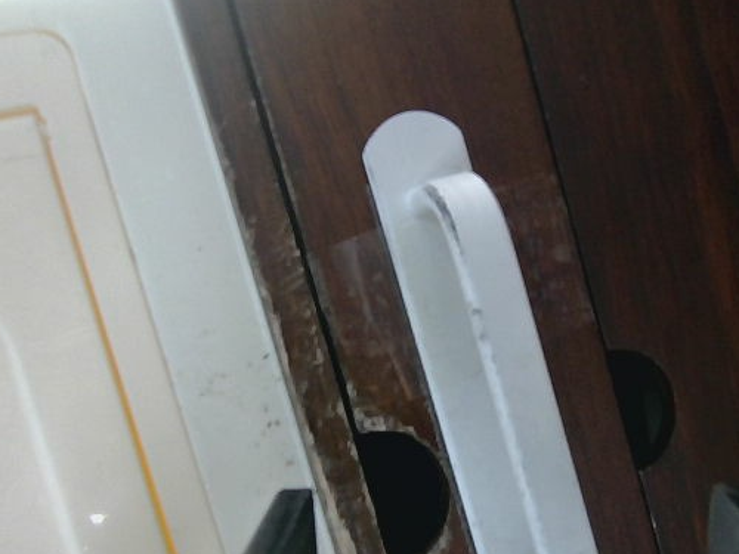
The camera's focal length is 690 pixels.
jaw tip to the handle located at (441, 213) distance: 67 mm
